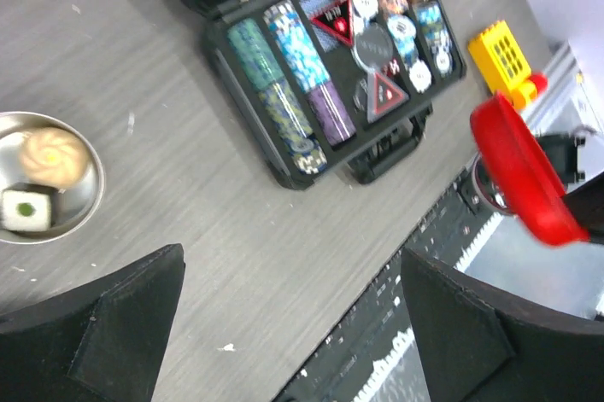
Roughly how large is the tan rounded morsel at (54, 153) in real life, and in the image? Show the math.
Physical size ≈ 5.5 cm
Opposite edges: (46, 185), (61, 129)
Apparent size = √((61 − 46)² + (185 − 129)²) = 58 px
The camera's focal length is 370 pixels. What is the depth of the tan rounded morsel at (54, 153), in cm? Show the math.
Distance = focal length × physical size ÷ apparent size = 370 × 5.5 ÷ 58 = 35.1 cm
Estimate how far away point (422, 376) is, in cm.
60.1
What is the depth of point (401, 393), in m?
0.585
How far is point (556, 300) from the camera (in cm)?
74.4
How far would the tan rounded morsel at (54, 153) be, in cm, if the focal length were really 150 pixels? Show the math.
Distance = focal length × physical size ÷ apparent size = 150 × 5.5 ÷ 58 = 14.2 cm
